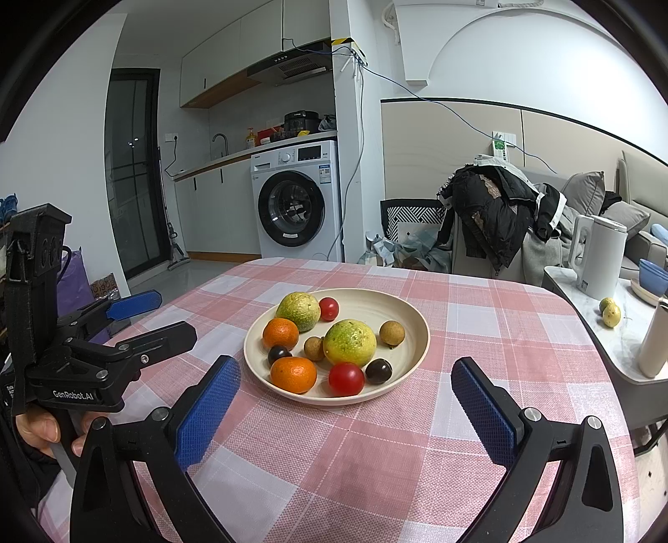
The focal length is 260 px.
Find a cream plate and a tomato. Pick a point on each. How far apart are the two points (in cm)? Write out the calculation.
Cream plate: at (372, 308), depth ≈ 35.0 cm
Tomato: at (346, 378), depth ≈ 20.8 cm
Gap across the image ≈ 6.1 cm
Depth gap = 35.0 − 20.8 = 14.2 cm
Distance = √(gap across the image² + depth gap²) = √(6.1² + 14.2²) = 15.5 cm
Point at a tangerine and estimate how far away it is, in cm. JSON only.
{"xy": [293, 374], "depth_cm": 21.0}
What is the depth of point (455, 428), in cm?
17.6
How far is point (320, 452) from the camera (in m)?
0.169
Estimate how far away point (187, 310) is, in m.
0.395
